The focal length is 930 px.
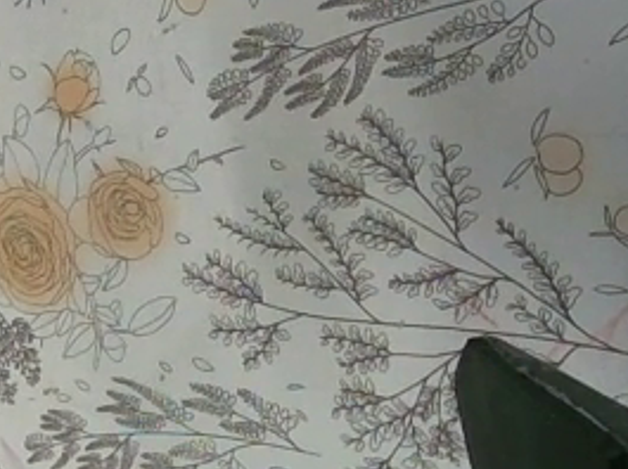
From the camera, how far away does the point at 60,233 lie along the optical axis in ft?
0.900

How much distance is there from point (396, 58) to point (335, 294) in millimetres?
61

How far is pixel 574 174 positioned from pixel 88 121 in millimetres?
132

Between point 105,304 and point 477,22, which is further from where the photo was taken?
point 105,304

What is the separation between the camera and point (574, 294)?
8.39 inches

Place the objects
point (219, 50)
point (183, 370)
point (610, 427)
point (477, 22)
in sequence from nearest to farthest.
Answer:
point (610, 427) < point (477, 22) < point (219, 50) < point (183, 370)

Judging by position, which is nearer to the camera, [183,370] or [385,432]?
[385,432]

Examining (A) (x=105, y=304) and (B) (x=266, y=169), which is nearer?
(B) (x=266, y=169)

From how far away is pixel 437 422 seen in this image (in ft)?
0.771

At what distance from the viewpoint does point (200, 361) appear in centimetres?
26.3

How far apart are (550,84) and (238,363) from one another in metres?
0.111

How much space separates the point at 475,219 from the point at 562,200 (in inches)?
0.78

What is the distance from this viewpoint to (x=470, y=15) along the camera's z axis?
208 millimetres

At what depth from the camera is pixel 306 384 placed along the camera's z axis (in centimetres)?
24.9

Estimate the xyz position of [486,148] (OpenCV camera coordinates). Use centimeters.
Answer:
(3.8, -1.9, 21.4)

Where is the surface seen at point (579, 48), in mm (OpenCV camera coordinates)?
(54, -39, 200)

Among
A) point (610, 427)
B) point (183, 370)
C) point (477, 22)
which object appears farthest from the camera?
point (183, 370)

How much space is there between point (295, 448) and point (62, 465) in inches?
3.51

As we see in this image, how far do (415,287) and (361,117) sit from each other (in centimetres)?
4.3

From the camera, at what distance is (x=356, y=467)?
24.8 cm

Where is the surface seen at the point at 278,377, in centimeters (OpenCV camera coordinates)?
(-1.0, 3.9, 25.2)

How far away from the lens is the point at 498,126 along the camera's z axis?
0.211 m

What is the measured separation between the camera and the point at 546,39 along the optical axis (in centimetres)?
20.3
